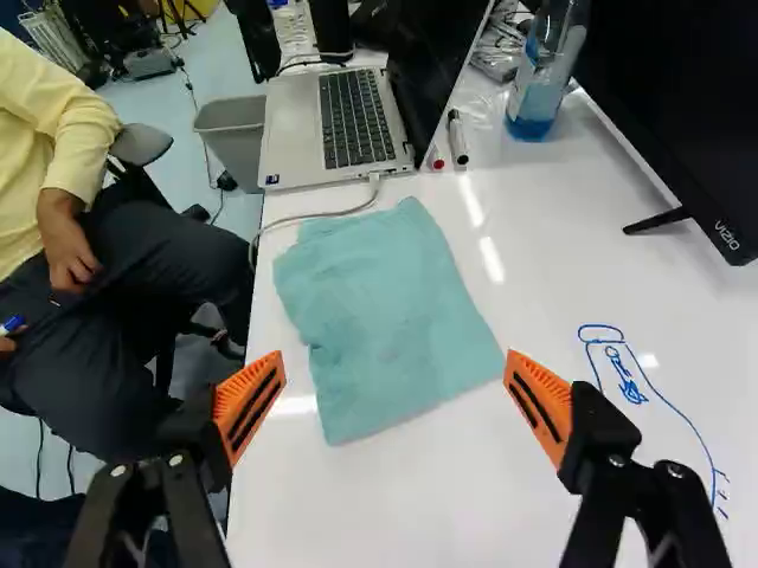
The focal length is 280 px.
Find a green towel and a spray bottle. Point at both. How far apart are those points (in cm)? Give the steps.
Green towel: at (386, 314), depth ≈ 27.0 cm
Spray bottle: at (545, 78), depth ≈ 36.8 cm
Difference across the image ≈ 36.7 cm
Depth difference = 36.8 - 27.0 = 9.8 cm
Straight-line distance = √(difference across the image² + depth difference²) = √(36.7² + 9.8²) = 38.0 cm
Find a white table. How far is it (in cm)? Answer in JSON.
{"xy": [391, 521], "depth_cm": 21.5}
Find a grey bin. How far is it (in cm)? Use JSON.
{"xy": [232, 140], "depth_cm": 122.8}
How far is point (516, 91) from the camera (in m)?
0.41
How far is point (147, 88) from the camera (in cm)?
218.8
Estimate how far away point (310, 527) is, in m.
0.22
